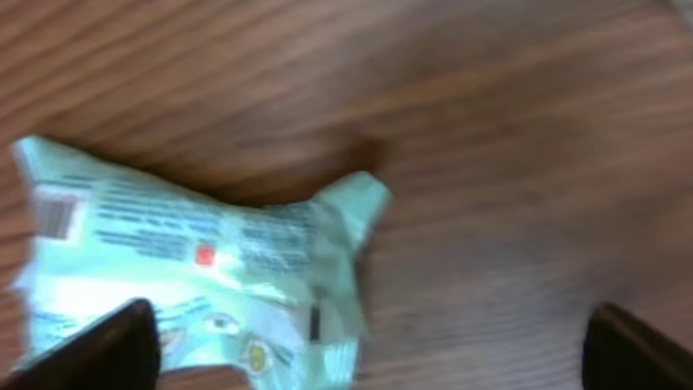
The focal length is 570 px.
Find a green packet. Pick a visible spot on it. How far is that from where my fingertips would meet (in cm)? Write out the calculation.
Where the fingertips would meet: at (367, 331), depth ≈ 9.5 cm
Green packet: at (242, 270), depth ≈ 16.6 cm
Forward = object depth - fingertip depth = 16.6 - 9.5 = 7.1 cm
Right of the fingertips ≈ -3.6 cm
Down from the fingertips ≈ 0.8 cm
Distance = √(forward² + right² + down²) = √(7.1² + (-3.6)² + 0.8²) = 8.0 cm
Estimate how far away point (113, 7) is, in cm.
19.4
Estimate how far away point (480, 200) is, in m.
0.187
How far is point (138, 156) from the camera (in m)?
0.202
